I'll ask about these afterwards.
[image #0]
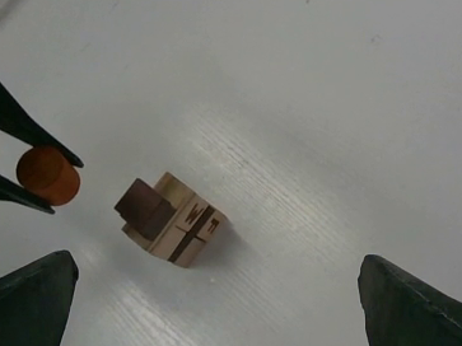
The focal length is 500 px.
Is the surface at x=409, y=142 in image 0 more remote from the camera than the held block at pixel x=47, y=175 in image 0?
Yes
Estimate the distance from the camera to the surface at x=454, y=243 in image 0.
40.1 cm
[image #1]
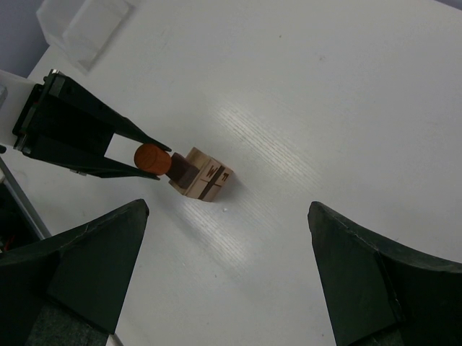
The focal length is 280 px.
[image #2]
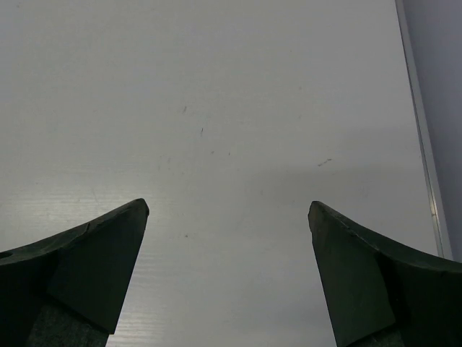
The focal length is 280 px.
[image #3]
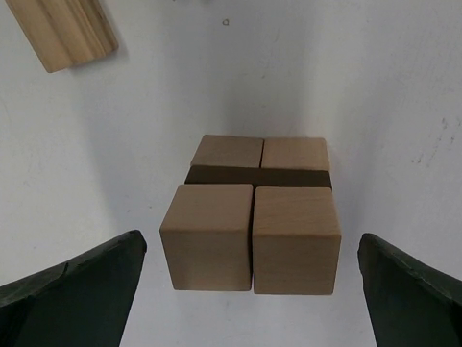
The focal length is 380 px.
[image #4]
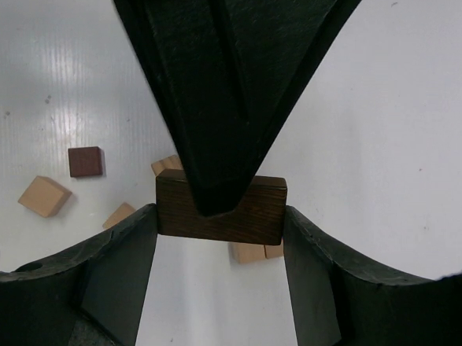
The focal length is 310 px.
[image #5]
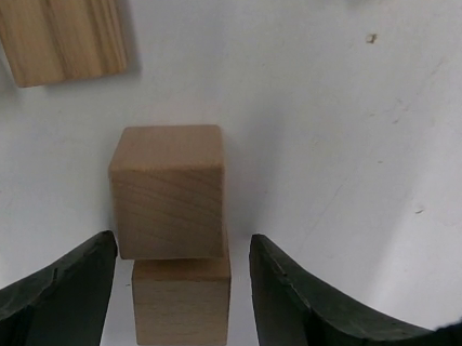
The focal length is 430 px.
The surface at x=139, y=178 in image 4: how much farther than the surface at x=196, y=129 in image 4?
25.1 cm
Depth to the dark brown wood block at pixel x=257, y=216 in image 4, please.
14.0 cm
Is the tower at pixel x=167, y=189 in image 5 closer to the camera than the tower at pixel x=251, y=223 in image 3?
Yes
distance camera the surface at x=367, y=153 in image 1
38.2 cm
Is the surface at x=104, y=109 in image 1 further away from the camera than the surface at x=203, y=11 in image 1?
No
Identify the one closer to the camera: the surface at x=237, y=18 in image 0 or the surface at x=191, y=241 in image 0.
The surface at x=191, y=241 in image 0
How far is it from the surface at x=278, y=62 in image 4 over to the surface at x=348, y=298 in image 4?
6.0 cm
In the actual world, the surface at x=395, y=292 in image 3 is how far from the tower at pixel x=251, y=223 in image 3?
5.3 cm
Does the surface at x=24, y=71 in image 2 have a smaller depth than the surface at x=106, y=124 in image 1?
No
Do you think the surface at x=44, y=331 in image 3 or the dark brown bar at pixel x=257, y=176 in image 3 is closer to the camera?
The surface at x=44, y=331 in image 3
